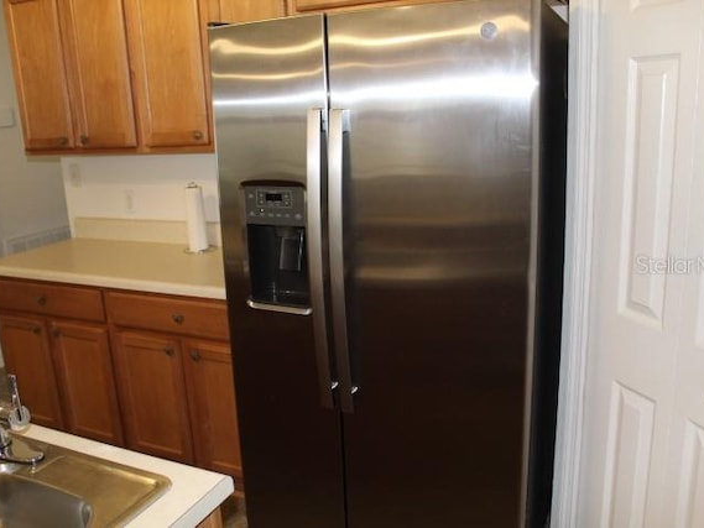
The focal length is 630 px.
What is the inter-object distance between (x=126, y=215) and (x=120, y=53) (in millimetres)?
884

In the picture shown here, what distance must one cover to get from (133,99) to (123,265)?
27.0 inches

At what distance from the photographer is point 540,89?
1428mm

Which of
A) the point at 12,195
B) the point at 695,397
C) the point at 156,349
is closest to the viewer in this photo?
the point at 695,397

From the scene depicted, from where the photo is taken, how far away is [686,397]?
143 cm

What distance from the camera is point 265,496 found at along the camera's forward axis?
205 cm

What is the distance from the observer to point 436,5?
4.86 feet

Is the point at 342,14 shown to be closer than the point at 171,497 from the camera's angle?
No

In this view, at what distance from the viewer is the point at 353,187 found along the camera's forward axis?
1635 mm

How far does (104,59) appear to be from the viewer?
258 centimetres

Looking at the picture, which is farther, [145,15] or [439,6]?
[145,15]

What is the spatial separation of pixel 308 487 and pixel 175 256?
4.10 ft

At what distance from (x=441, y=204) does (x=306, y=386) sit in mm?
694

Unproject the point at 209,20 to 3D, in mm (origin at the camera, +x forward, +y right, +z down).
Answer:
(2275, -516, -884)

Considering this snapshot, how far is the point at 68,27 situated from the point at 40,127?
1.61ft

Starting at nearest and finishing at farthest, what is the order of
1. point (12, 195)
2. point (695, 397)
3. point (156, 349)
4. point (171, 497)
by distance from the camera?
1. point (171, 497)
2. point (695, 397)
3. point (156, 349)
4. point (12, 195)

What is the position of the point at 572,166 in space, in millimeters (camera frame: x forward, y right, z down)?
(1698, 592, -263)

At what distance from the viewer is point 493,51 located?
1.43 m

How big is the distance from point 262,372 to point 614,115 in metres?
1.22

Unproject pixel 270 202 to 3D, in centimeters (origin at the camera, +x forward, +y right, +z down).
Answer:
(178, -23, -18)

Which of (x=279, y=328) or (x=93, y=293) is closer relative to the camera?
(x=279, y=328)

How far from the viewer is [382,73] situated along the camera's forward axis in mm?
1551

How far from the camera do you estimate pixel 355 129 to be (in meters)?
1.61
